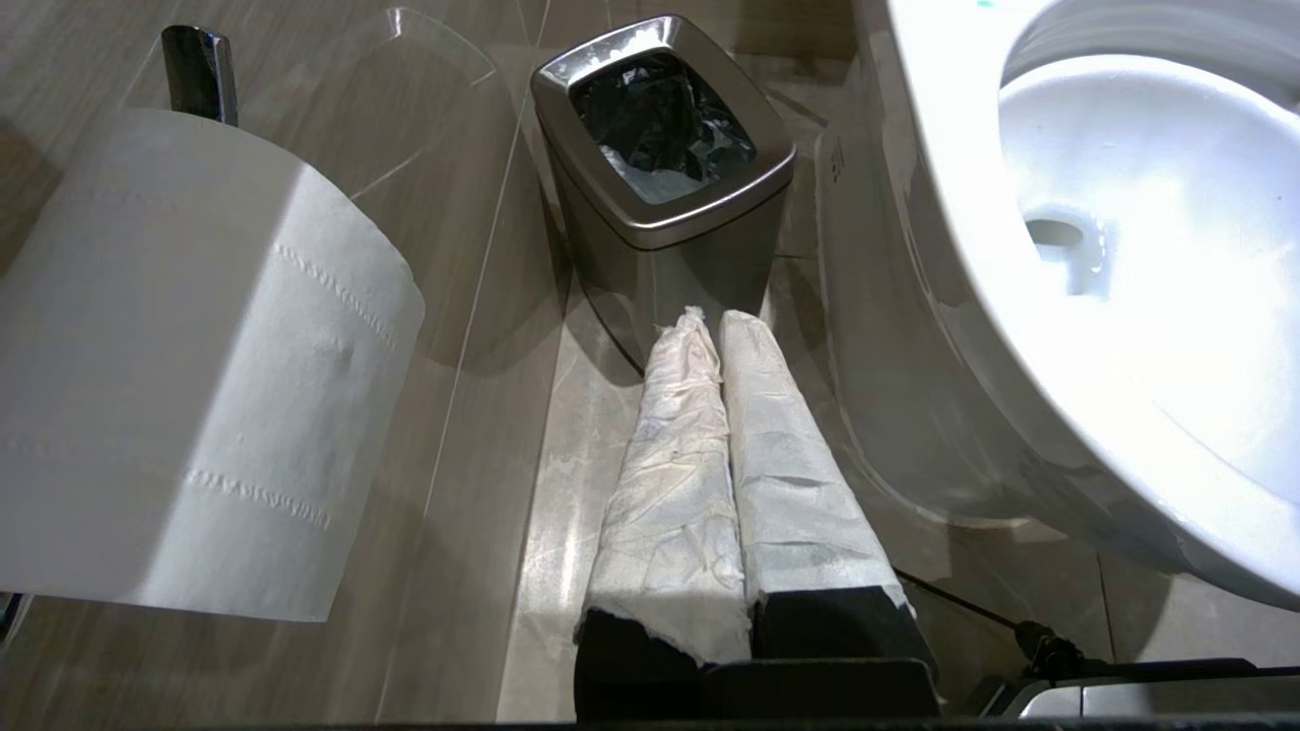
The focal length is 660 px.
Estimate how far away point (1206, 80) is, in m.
0.478
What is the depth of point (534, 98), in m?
0.581
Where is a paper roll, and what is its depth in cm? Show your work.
Pixel: (182, 366)
Edges: (178, 609), (231, 122)
Size in pixels = sqrt((231 - 178)^2 + (609 - 122)^2) = 490 px
Real size ≈ 10.1 cm
Depth = focal length * real size / size in pixels = 660 * 10.1 / 490 = 13.6 cm
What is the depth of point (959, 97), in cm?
39.6
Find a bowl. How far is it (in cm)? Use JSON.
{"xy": [954, 202], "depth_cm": 37.1}
